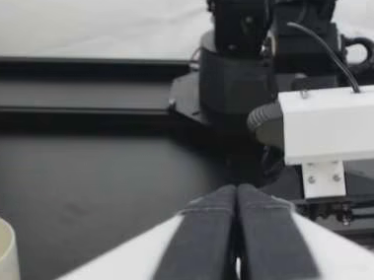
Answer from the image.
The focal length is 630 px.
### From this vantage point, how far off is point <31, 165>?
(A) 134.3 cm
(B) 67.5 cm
B

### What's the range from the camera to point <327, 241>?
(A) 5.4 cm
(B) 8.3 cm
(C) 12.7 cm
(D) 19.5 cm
B

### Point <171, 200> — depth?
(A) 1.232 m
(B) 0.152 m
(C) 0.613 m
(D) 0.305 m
C

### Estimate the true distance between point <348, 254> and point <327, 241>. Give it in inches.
0.2 in

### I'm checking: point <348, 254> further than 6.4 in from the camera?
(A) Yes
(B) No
B

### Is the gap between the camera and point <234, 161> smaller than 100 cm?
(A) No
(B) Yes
B

